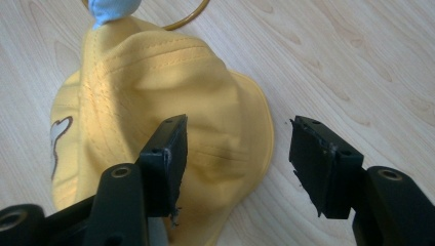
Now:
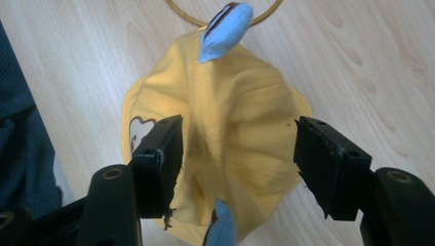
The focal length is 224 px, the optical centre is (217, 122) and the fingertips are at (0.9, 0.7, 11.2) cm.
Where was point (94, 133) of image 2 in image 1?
[23, 162]
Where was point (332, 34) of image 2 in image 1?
[266, 20]
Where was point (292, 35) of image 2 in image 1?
[227, 27]
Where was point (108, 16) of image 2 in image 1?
[32, 38]
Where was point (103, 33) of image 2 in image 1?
[27, 55]
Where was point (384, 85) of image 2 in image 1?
[327, 59]
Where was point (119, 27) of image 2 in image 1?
[45, 46]
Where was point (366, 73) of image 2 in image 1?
[308, 50]
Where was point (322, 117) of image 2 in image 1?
[274, 100]
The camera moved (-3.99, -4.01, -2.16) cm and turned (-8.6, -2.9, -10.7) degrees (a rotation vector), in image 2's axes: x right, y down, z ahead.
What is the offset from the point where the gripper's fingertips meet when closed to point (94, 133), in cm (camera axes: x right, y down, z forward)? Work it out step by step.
In image 1: (23, 162)
Lens distortion: small
Without the rotation = (23, 162) rotated by (8.6, 2.9, 10.7) degrees = (42, 93)
Shift in x = 42 − 94 = -52 px
Pixels from centre = 42 − 217 = -175 px
Depth = (focal length × move right − pixels from centre × move ahead) / shift = (224 × (-3.99) − (-175) × (-2.16)) / (-52) = (-893.76 − 378) / (-52) = -1271.76 / (-52) = 24.5 cm
Right of the camera = (x − centre x) × depth / focal length = (94 − 217) × 24.5 / 224 = -13.5 cm
Down from the camera = (y − centre y) × depth / focal length = (133 − 122) × 24.5 / 224 = 1.2 cm
Offset = (right, down, depth) − fingertips = (-13.5, 1.2, 24.5) − (0.9, 0.7, 11.2) = (-14.4, 0.5, 13.3) cm
Between the fingers? no
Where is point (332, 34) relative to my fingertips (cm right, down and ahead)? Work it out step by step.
In image 1: (266, 20)
Lens distortion: small
Without the rotation = (266, 20) rotated by (8.6, 2.9, 10.7) degrees = (306, -12)
Shift in y = -12 − 34 = -46 px
Pixels from centre = -12 − 122 = -134 px
Depth = (focal length × move down − pixels from centre × move ahead) / shift = (224 × (-4.01) − (-134) × (-2.16)) / (-46) = (-898.24 − 289.44) / (-46) = -1187.68 / (-46) = 25.8 cm
Right of the camera ≈ 13.4 cm
Down from the camera ≈ -10.3 cm
Offset = (right, down, depth) − fingertips = (13.4, -10.3, 25.8) − (0.9, 0.7, 11.2) = (12.5, -11.0, 14.6) cm
Between the fingers? no
